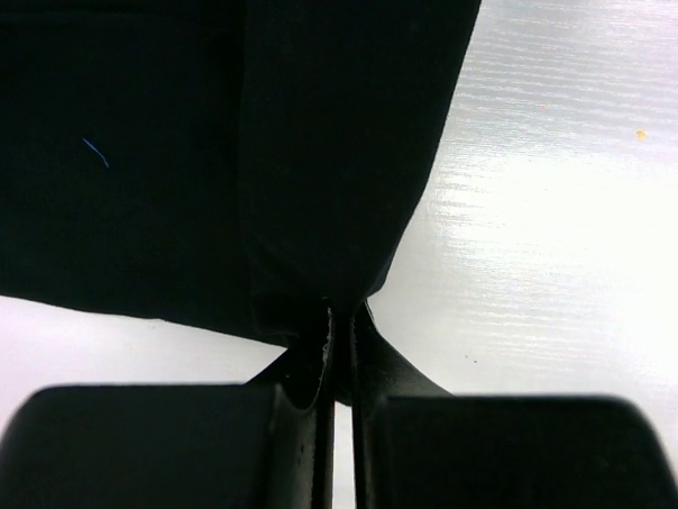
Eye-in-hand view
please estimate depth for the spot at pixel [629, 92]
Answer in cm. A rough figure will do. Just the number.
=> 15
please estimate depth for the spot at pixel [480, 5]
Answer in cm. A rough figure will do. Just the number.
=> 15
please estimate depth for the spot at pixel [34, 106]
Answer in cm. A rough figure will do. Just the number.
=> 17
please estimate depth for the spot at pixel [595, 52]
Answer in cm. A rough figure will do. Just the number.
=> 15
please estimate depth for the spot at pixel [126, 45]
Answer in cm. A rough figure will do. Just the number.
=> 16
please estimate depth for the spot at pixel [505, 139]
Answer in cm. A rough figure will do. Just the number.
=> 16
